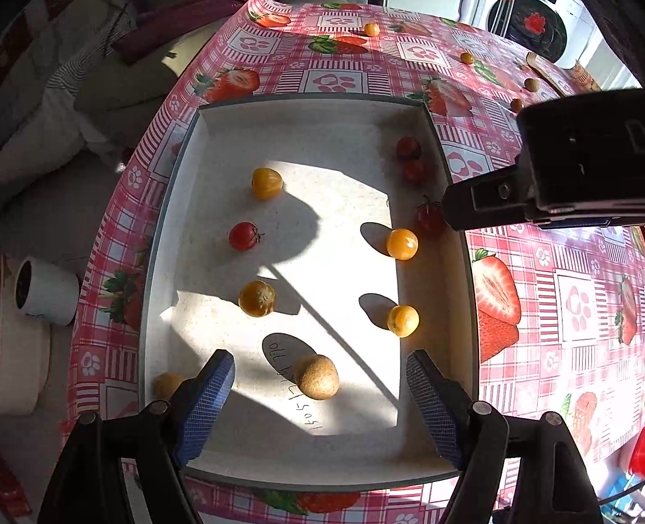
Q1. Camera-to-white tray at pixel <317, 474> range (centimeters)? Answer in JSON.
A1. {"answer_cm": 13.1}

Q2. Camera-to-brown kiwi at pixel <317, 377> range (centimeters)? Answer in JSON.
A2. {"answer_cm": 14.0}

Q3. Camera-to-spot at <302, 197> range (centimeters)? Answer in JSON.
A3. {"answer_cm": 20.7}

